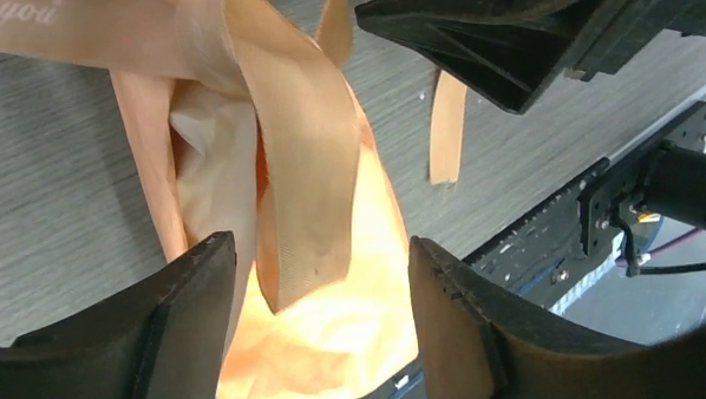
Q: Compute the depth of the spot at pixel 76,4 in camera coordinates.
Options: 49.5 centimeters | 91.1 centimeters | 14.6 centimeters | 26.9 centimeters
A: 14.6 centimeters
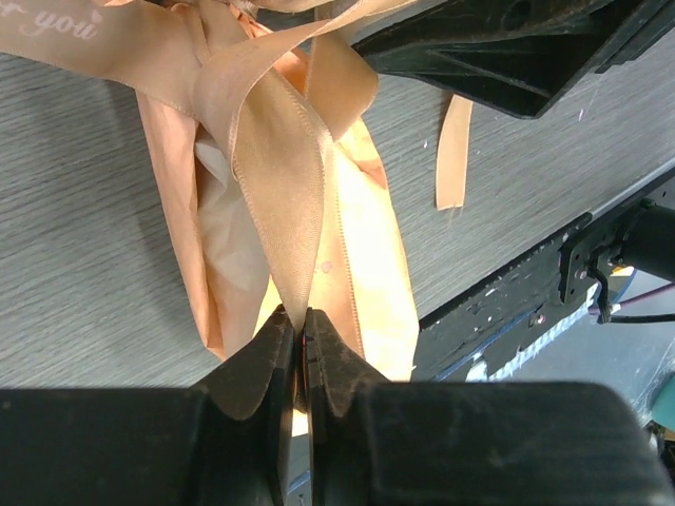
Q: Compute the depth of the spot at pixel 174,359 in camera coordinates.
Options: 22.5 centimeters | 13.6 centimeters
A: 22.5 centimeters
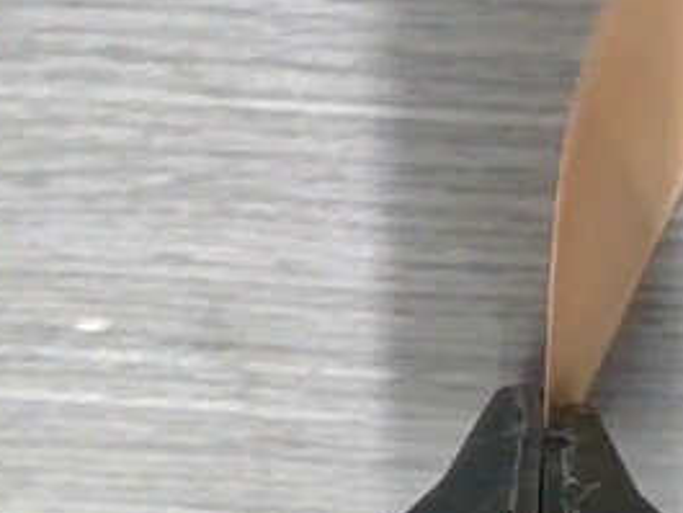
Q: Compute the depth of the spot at pixel 45,24 in camera coordinates.
Options: 22.6 centimeters | 9.6 centimeters | 14.7 centimeters | 34.6 centimeters
A: 14.7 centimeters
